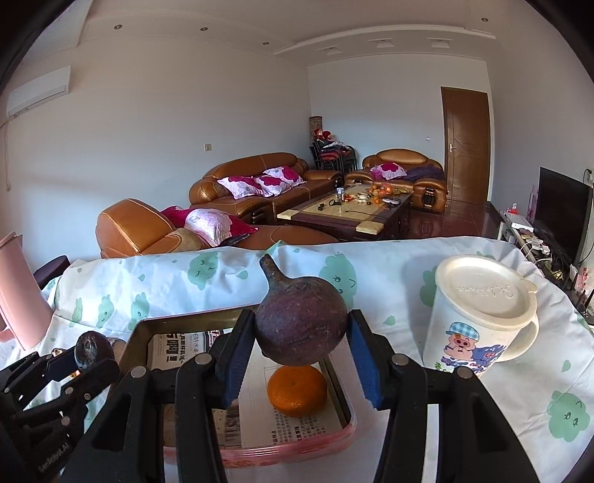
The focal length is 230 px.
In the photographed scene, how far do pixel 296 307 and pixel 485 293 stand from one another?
0.152m

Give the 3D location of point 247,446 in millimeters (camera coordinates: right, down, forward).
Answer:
(-41, 149, 128)

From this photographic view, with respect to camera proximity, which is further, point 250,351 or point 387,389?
point 250,351

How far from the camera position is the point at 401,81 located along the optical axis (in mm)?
2848

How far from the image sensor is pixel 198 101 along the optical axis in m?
2.160

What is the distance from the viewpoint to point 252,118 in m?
2.924

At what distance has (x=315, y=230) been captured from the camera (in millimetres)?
1528

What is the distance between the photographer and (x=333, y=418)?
5.82 inches

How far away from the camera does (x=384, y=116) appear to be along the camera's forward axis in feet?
10.960

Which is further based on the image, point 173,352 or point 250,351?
point 173,352

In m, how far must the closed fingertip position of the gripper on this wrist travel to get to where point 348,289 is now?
0.140

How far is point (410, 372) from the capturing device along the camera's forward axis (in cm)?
6.6

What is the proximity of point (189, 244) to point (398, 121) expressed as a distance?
3.940m

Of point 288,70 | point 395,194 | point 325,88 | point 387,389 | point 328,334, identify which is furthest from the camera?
point 325,88

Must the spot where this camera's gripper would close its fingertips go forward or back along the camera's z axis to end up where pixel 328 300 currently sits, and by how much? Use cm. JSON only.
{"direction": "back", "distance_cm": 2.5}

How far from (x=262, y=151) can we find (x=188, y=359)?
350.5 cm

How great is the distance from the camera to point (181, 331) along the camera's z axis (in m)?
0.229

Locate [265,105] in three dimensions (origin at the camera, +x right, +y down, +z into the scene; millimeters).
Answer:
(-544, -2415, 3055)

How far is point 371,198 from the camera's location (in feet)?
6.154

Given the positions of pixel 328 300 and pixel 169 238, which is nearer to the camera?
pixel 328 300

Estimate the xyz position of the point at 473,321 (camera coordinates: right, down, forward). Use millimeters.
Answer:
(113, 43, 112)

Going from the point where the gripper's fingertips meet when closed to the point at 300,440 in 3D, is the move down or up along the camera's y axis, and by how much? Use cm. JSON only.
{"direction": "down", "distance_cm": 7.1}

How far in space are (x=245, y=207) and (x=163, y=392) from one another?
2064 mm

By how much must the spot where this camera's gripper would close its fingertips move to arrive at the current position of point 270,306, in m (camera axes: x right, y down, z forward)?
(-0.015, -0.013, -0.023)

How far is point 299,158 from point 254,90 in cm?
148.9

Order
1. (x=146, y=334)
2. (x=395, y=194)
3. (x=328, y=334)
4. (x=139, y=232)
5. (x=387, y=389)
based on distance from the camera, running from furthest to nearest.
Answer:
(x=395, y=194) > (x=139, y=232) > (x=146, y=334) > (x=328, y=334) > (x=387, y=389)

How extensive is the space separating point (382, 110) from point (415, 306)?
14.129 feet
